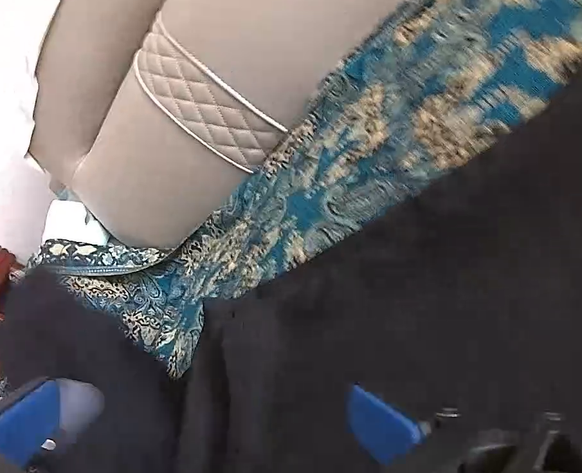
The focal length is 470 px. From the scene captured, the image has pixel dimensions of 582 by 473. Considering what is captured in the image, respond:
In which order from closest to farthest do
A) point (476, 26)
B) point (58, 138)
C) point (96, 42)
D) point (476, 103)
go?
point (476, 103) → point (476, 26) → point (96, 42) → point (58, 138)

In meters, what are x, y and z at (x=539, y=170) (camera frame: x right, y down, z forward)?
(0.108, -0.029, 0.187)

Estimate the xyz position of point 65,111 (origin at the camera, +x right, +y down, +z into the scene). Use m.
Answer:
(-0.355, -0.209, 0.698)

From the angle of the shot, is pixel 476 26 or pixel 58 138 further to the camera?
pixel 58 138

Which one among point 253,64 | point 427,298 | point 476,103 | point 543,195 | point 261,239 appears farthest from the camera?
point 253,64

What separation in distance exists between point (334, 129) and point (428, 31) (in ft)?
0.436

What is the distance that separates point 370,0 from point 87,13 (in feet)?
1.269

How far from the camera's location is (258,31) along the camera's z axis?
1.664 feet

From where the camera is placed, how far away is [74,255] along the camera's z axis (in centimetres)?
74.5

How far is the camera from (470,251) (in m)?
0.204

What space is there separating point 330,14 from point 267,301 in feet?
1.082

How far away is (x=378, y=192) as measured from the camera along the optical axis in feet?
0.985

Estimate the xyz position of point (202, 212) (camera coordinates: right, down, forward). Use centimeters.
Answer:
(-12.7, -3.6, 68.3)

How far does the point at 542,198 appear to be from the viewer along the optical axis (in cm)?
18.0

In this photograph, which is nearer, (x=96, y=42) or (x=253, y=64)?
(x=253, y=64)

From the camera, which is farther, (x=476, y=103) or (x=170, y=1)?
(x=170, y=1)

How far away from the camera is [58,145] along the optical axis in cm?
75.3

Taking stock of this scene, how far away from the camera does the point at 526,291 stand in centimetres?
17.1

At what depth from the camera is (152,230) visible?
742 millimetres

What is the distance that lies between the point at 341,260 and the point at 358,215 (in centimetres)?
4.5

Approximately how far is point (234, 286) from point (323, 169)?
14.3cm

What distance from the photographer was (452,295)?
0.203 meters

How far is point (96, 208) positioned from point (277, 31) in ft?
1.535
